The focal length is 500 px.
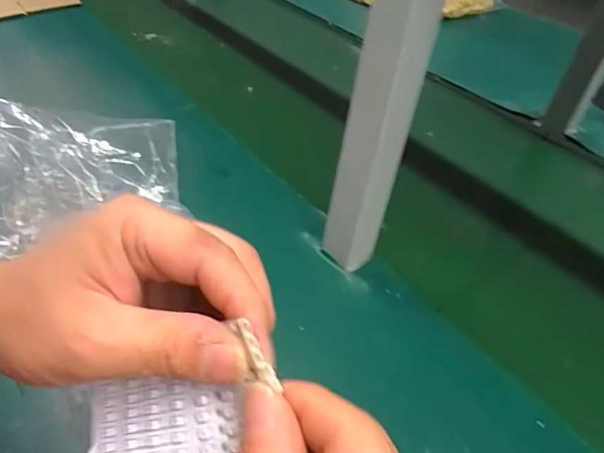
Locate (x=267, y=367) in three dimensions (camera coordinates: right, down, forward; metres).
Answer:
(-0.013, 0.047, 0.176)

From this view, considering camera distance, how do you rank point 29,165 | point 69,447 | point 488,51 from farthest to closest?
point 488,51 > point 29,165 > point 69,447

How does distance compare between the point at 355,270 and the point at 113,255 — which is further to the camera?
the point at 355,270

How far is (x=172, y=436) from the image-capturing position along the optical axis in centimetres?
19.2

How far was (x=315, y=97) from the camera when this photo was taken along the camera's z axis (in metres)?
0.872

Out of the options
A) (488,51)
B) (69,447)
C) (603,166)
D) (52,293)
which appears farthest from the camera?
(488,51)

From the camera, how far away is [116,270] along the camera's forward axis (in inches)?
7.16

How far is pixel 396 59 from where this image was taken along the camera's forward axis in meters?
0.389

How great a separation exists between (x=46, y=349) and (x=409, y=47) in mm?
325

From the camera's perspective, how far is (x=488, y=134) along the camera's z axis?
800mm

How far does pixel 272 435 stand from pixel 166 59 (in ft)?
2.847

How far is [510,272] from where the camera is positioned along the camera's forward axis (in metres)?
0.573

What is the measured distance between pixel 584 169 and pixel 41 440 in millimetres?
756

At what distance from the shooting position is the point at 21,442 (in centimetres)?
38.1

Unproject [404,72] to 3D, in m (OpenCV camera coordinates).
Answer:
(0.080, -0.123, 0.397)

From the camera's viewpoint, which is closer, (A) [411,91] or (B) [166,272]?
(B) [166,272]

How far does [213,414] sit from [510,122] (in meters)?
0.743

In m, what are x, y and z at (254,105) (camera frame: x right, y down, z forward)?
(-0.085, -0.216, 0.864)

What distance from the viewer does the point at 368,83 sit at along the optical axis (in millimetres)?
415

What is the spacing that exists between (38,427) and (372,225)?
1.123ft

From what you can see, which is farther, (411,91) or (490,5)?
(490,5)

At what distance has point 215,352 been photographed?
0.572ft

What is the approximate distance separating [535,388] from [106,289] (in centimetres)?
42.0
